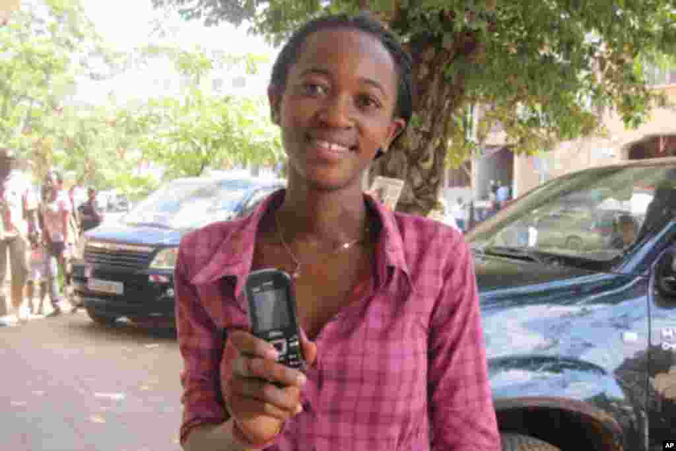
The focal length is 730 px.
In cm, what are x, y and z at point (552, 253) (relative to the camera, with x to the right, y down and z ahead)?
(103, 13, 349)

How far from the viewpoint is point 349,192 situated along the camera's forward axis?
1.64 meters

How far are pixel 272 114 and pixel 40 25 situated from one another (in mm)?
24285

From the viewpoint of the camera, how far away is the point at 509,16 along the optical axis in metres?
4.79

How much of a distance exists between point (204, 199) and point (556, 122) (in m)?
4.22

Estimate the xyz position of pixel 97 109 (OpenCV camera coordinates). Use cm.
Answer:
(-862, -414, 2600)

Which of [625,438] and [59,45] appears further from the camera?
[59,45]

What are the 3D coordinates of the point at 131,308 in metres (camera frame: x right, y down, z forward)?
(-2.26, 0.90, 7.93)

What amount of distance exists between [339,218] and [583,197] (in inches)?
98.4

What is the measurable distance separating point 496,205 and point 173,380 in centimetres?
1378

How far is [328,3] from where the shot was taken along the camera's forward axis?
4938 millimetres

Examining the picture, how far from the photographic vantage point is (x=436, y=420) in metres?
1.53

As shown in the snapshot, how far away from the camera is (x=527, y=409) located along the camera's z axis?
2914 millimetres

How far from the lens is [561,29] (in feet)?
15.6

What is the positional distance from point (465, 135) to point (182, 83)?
1179 centimetres

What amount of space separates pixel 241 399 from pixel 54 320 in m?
8.51

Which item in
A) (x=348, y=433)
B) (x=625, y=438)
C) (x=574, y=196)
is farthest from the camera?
(x=574, y=196)

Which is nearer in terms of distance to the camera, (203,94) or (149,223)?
(149,223)

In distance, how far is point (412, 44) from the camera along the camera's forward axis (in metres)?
4.66

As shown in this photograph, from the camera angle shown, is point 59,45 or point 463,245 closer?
point 463,245

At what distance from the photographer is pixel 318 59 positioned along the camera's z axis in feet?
5.05

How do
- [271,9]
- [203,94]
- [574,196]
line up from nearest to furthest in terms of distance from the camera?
[574,196]
[271,9]
[203,94]

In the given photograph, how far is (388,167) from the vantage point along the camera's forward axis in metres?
4.72
